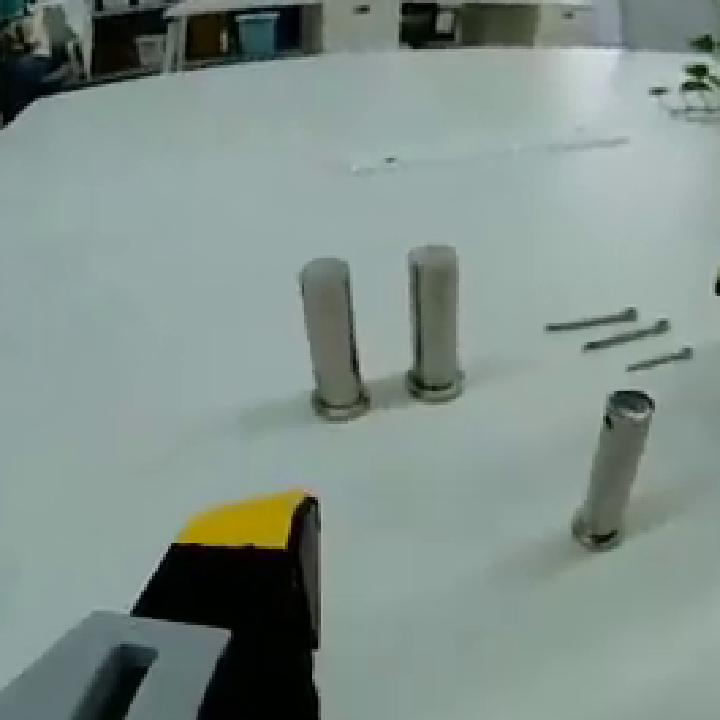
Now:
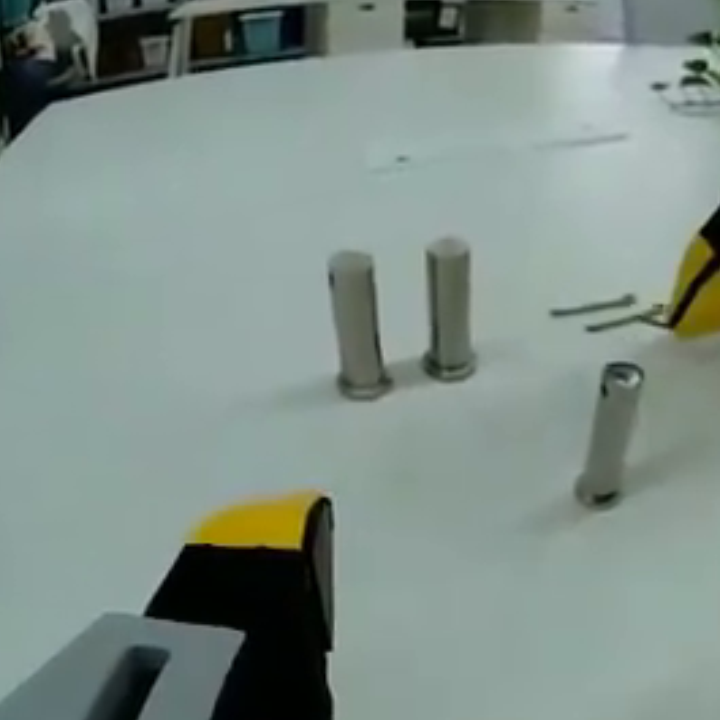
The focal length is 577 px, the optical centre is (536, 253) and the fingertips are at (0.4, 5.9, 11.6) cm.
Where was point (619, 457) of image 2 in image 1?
[621, 496]
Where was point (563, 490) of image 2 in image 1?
[559, 527]
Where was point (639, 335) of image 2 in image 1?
[643, 354]
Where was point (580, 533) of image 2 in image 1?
[576, 573]
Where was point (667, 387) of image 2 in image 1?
[673, 421]
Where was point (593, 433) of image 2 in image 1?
[594, 468]
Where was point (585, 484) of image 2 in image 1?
[583, 523]
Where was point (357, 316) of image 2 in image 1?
[332, 329]
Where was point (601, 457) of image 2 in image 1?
[602, 495]
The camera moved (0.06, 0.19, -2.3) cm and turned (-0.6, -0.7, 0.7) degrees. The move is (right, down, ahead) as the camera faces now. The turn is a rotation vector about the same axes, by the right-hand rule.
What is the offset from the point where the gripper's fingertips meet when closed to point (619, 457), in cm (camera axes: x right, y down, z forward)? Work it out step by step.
In image 1: (621, 496)
Lens distortion: too large to triangulate
Depth by eye ≈ 19.5 cm
Right of the camera ≈ 2.9 cm
Down from the camera ≈ 7.3 cm
From the fingertips = (right, down, depth) - fingertips = (2.9, 7.3, 19.5) - (0.4, 5.9, 11.6) = (2.5, 1.4, 7.9) cm
Between the fingers? no
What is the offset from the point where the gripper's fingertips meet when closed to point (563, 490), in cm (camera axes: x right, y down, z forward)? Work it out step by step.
In image 1: (559, 527)
Lens distortion: too large to triangulate
Depth by eye ≈ 21.1 cm
Right of the camera ≈ 1.1 cm
Down from the camera ≈ 9.2 cm
From the fingertips = (right, down, depth) - fingertips = (1.1, 9.2, 21.1) - (0.4, 5.9, 11.6) = (0.7, 3.3, 9.5) cm
Between the fingers? no
